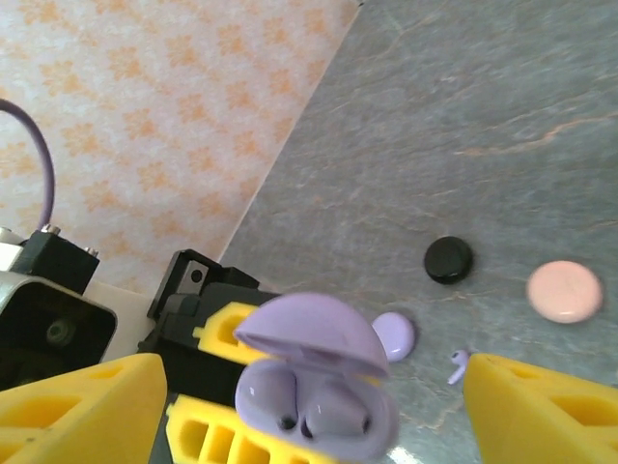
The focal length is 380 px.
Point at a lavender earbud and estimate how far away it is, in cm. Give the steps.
Location: (460, 358)
Edge pixels: (456, 382), (461, 350)
Apparent size = √((461 - 456)² + (382 - 350)²) = 32 px
Physical size ≈ 2.9 cm
Distance = focal length · physical size / apparent size = 380 · 2.9 / 32 = 34.4 cm
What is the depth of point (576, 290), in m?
0.28
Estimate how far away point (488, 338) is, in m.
0.33
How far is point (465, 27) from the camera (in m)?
0.50
